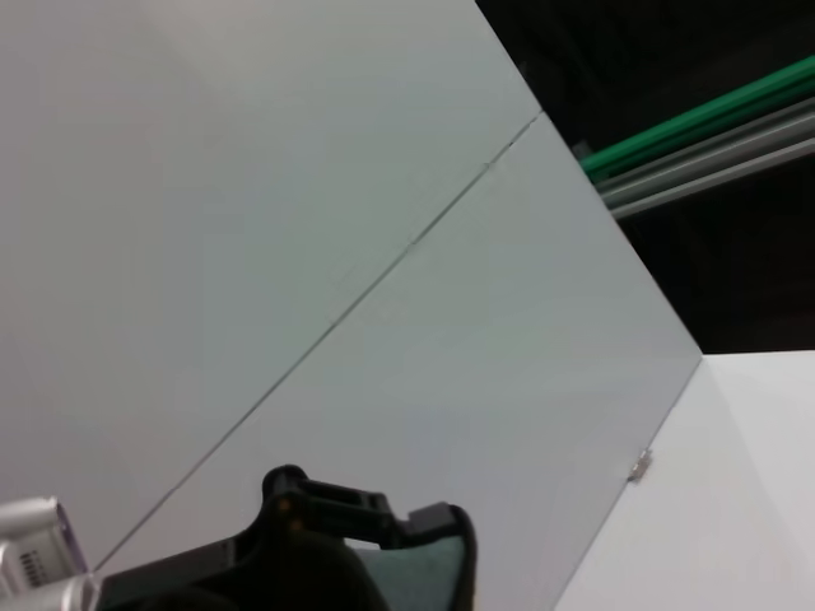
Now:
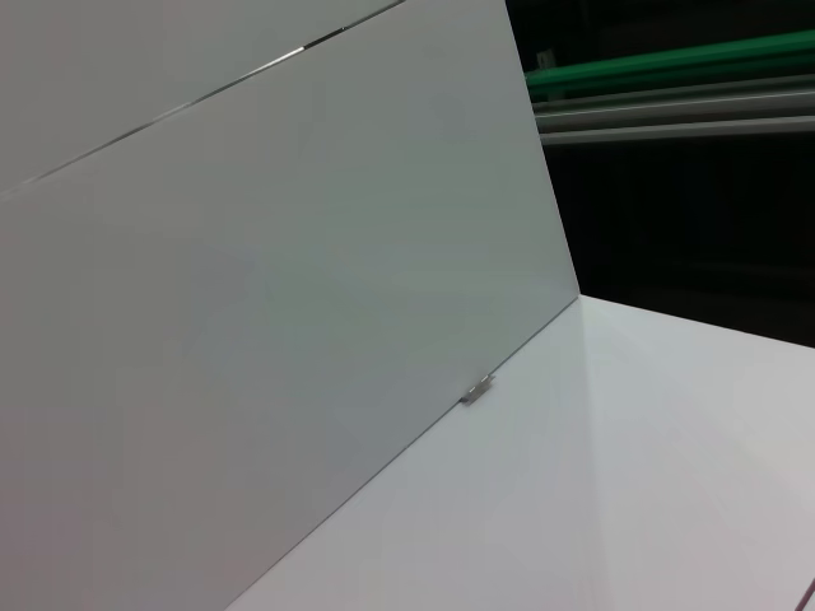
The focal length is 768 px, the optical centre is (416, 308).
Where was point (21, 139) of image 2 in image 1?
[253, 365]
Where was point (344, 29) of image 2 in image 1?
[449, 205]
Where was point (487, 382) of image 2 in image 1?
[646, 457]
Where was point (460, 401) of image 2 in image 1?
[628, 480]
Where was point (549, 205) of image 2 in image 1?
[649, 287]
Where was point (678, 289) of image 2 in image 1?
[779, 319]
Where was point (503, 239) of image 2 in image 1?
[620, 328]
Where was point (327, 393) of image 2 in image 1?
[518, 503]
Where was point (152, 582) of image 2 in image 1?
out of view
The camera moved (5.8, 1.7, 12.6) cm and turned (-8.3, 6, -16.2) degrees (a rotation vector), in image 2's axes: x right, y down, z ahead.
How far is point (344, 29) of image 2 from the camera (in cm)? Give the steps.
Same point in image 1: (449, 205)
Lens distortion: small
With the camera's turn undone = (449, 205) rotated by (8.3, -6, 16.2) degrees = (413, 93)
Shift in x = 413 - 344 = 69 px
Pixels from centre = 413 - 416 = -3 px
Depth = (focal length · move right - pixels from centre · move ahead) / shift = (768 · 5.8 - (-3) · 12.6) / 69 = (4454.4 - (-37.8)) / 69 = 4492.2 / 69 = 65.1 cm
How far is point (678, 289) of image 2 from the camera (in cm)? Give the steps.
Same point in image 1: (779, 319)
Lens distortion: small
With the camera's turn undone = (779, 319) rotated by (8.3, -6, 16.2) degrees = (684, 297)
Shift in y = 297 - 289 = 8 px, too small to triangulate
Estimated depth ≈ 273.5 cm
